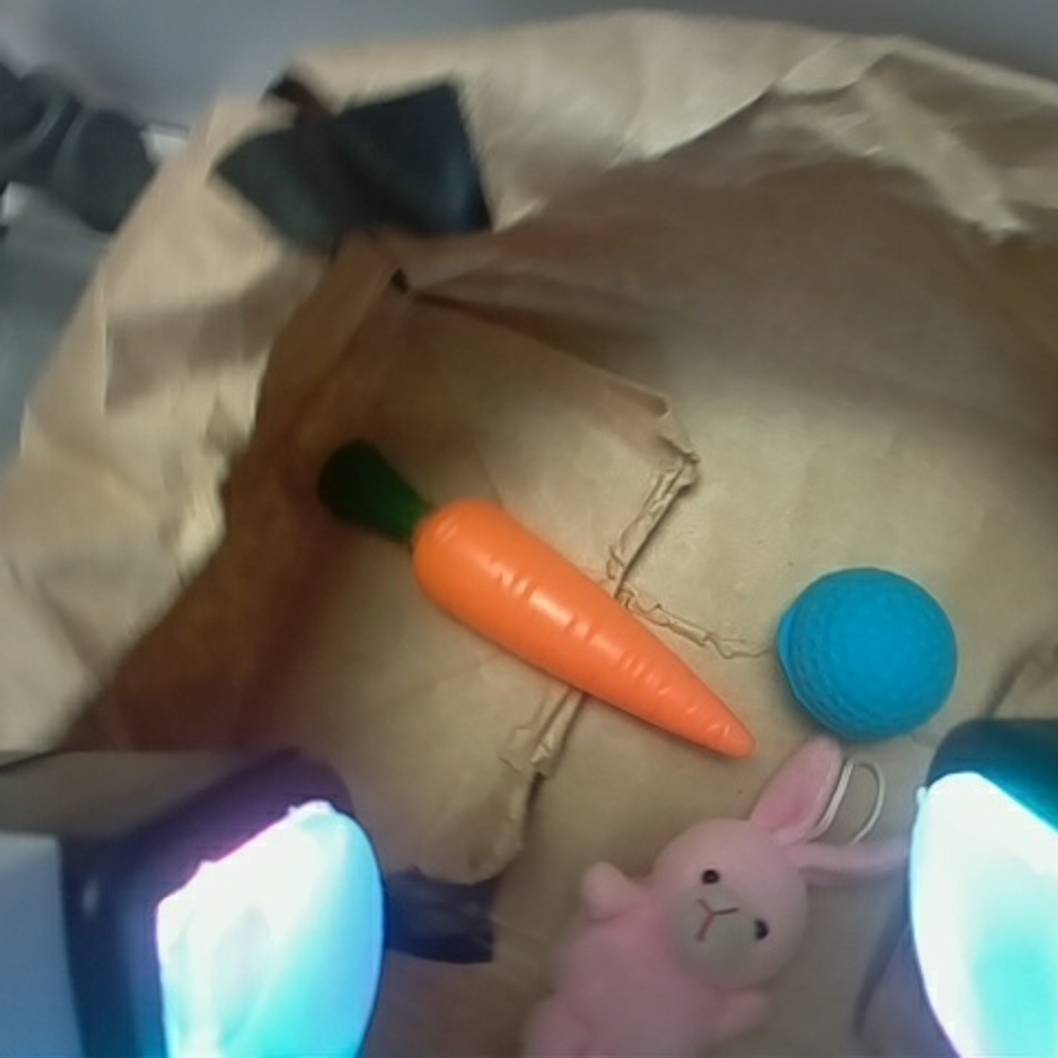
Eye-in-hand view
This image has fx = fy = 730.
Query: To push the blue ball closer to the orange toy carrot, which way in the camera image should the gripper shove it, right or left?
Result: left
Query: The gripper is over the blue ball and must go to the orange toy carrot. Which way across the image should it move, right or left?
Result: left
